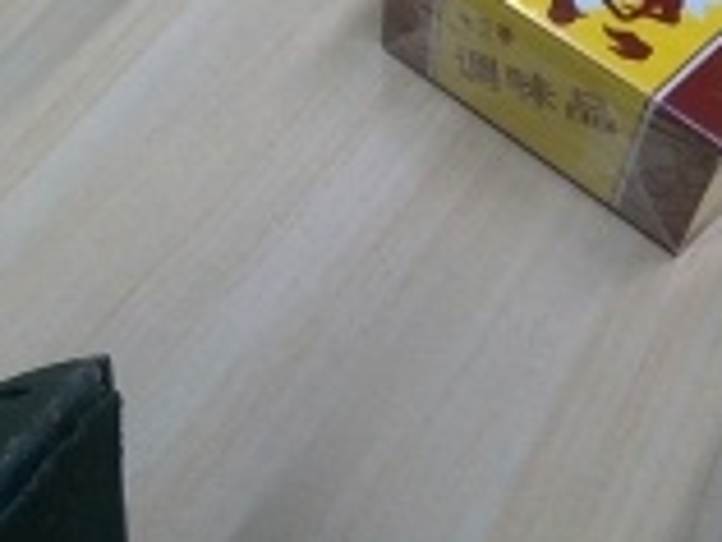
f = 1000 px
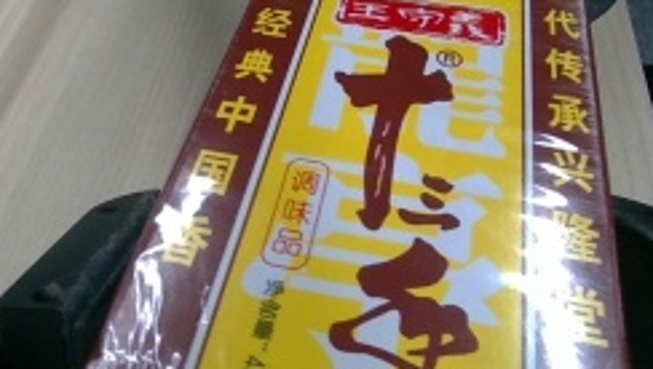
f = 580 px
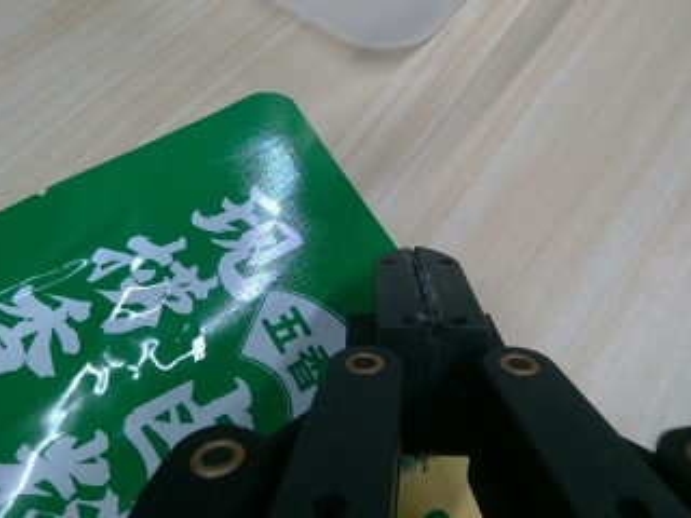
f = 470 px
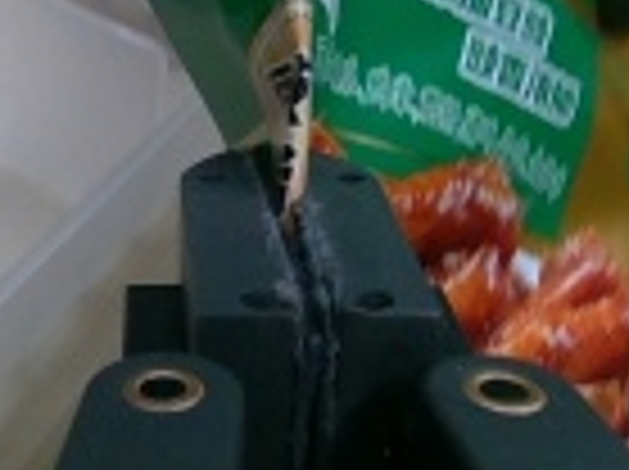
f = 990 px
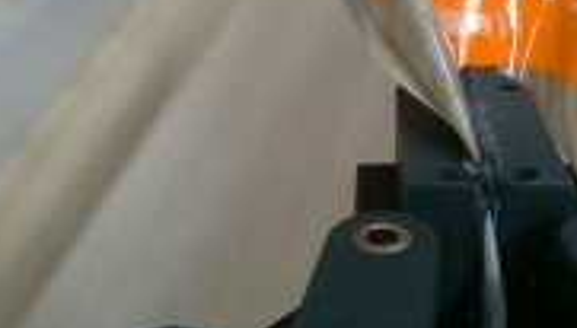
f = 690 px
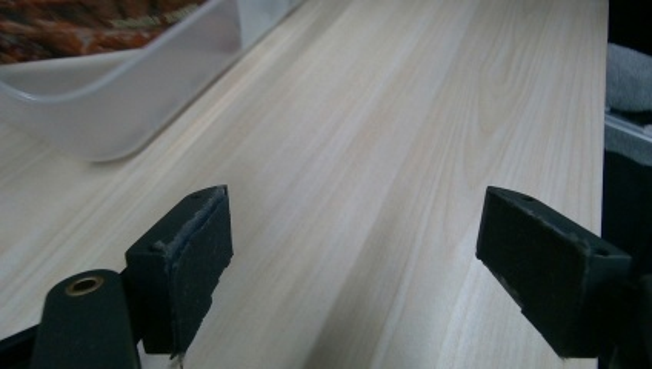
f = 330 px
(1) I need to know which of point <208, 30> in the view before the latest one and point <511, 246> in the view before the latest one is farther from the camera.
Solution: point <208, 30> in the view before the latest one
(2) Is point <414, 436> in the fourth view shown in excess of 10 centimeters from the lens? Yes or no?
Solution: no
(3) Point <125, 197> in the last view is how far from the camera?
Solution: 15.6 centimeters
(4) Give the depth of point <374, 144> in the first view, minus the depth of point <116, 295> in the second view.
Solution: 8.9 centimeters
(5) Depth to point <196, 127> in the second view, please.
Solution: 7.8 centimeters
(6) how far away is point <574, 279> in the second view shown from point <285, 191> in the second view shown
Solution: 3.5 centimeters
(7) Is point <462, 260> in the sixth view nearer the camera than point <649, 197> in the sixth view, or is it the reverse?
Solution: point <462, 260> in the sixth view
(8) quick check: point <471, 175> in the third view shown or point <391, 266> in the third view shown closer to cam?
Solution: point <391, 266> in the third view shown
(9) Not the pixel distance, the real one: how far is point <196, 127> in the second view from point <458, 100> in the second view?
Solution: 3.6 centimeters
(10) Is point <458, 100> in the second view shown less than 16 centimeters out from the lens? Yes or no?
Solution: yes
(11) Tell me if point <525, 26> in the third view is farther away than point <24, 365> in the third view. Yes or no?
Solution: yes
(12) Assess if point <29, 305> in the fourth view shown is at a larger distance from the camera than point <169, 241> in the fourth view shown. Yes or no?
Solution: no
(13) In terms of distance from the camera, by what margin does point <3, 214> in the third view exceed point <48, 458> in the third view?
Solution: 2.4 centimeters
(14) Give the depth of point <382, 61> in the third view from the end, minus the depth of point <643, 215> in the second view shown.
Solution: 4.6 centimeters
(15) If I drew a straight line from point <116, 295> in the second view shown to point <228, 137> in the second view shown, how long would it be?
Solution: 2.5 centimeters
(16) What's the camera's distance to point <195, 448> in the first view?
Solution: 12.6 centimeters
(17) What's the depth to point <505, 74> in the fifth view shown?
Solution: 11.5 centimeters
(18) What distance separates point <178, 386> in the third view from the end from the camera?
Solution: 7.0 centimeters
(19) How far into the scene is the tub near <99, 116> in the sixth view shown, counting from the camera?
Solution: 13.4 centimeters
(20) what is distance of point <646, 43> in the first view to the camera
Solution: 13.1 centimeters
